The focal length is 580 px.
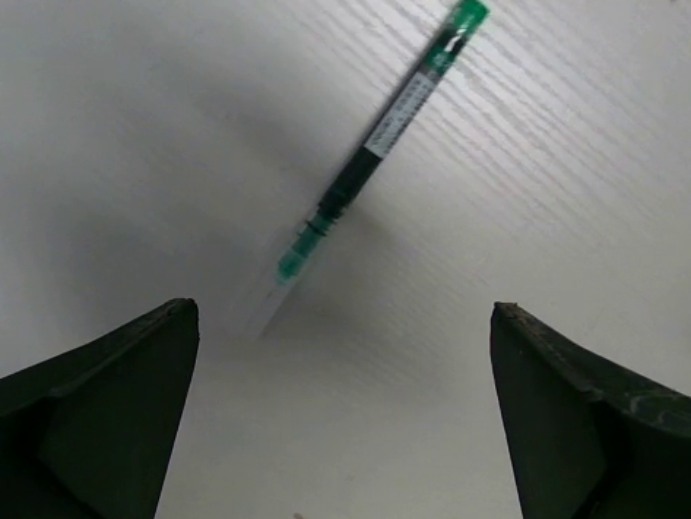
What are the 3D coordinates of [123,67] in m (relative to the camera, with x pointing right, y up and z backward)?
(-0.073, 0.063, -0.189)

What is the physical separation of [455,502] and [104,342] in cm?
19.2

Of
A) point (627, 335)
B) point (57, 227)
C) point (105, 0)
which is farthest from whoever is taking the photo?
point (627, 335)

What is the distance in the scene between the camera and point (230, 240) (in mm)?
209

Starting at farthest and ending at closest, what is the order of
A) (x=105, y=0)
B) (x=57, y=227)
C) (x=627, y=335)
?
(x=627, y=335) → (x=57, y=227) → (x=105, y=0)

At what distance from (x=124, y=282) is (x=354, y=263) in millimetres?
85

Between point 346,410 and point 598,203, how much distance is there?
0.127 m

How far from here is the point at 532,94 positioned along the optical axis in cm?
19.7

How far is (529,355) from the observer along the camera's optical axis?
0.367 ft

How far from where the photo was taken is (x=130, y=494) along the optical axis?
0.111 m

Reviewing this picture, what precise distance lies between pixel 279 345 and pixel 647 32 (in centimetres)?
17.4

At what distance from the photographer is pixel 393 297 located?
0.719ft

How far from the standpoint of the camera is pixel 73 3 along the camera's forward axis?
0.182 meters

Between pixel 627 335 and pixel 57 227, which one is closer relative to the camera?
pixel 57 227

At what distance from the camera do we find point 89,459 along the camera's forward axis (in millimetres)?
94

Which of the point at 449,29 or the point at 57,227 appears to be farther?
the point at 57,227

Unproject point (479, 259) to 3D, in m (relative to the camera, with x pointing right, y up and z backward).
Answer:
(0.051, 0.000, -0.216)

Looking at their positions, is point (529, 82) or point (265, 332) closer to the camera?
point (529, 82)

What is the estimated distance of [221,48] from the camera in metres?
0.188

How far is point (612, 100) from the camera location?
0.651 feet

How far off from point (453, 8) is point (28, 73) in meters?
0.141

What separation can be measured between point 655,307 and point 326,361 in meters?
0.133

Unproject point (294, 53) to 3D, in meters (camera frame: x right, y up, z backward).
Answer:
(-0.017, 0.068, -0.190)
